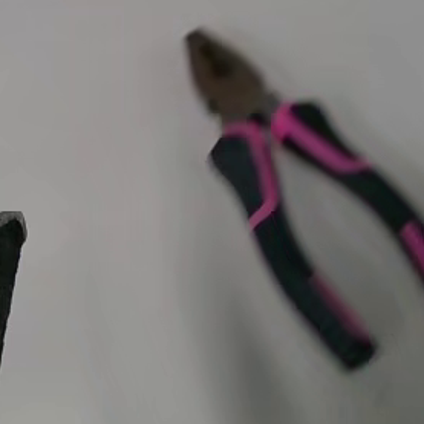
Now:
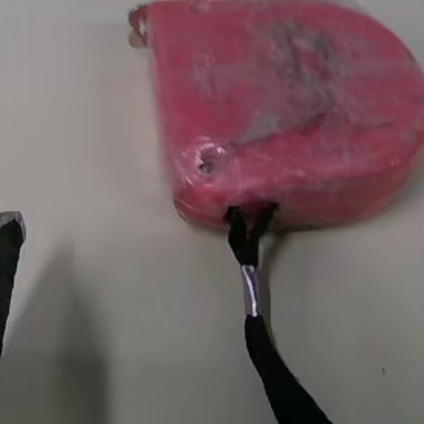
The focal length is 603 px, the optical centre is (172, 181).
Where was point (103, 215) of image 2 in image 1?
out of view
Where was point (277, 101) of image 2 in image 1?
out of view
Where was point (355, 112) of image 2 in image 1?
out of view
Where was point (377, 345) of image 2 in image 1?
out of view
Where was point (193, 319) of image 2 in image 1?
out of view
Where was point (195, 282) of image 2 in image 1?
out of view
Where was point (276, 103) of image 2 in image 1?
out of view
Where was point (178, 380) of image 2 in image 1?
out of view
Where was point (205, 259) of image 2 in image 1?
out of view
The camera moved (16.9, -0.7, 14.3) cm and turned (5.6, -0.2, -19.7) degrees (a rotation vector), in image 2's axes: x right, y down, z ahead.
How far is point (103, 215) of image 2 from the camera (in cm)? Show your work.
Same point in image 1: out of view, so can't triangulate
Depth by eye ≈ 11.9 cm
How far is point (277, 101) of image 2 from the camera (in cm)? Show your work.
Same point in image 1: out of view, so can't triangulate
Depth by eye ≈ 11.8 cm
